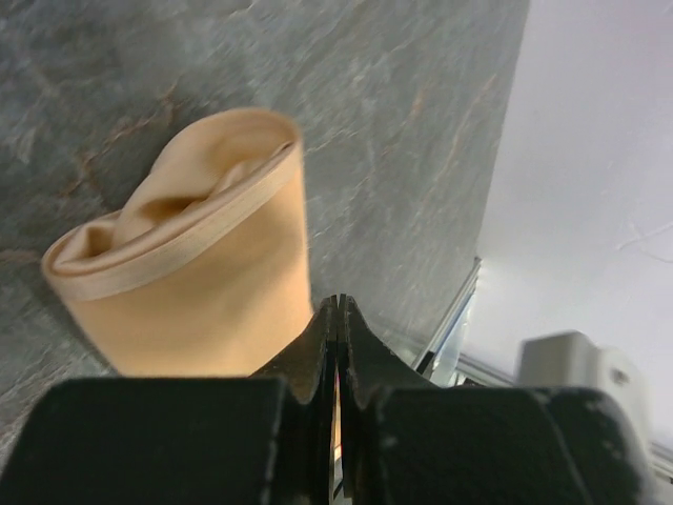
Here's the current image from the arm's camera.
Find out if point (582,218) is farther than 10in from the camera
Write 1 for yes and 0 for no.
1

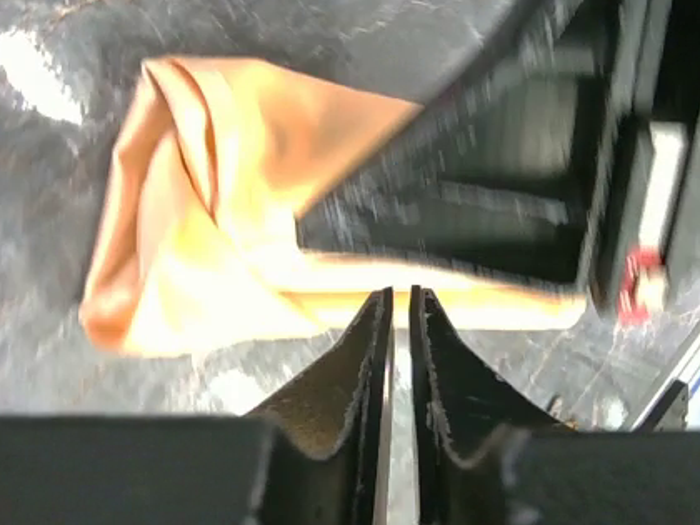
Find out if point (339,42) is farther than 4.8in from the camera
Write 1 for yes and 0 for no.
1

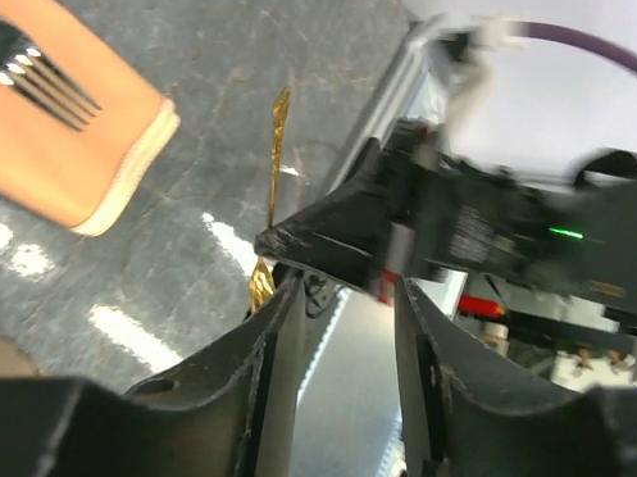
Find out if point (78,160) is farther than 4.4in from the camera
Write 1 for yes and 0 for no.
1

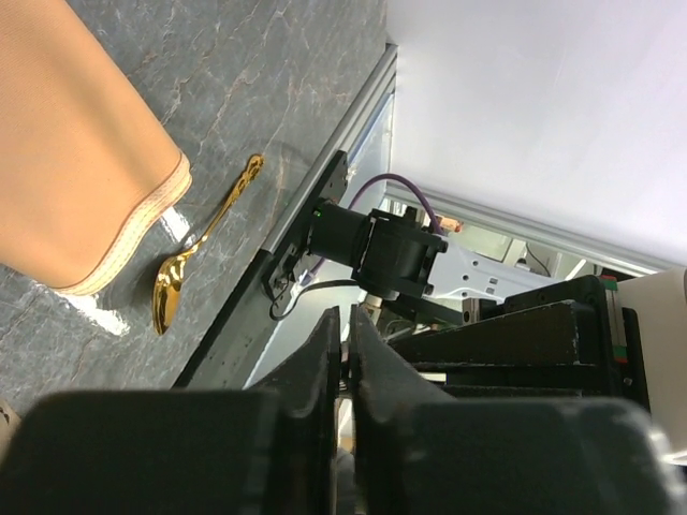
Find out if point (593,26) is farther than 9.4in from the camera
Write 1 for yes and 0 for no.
1

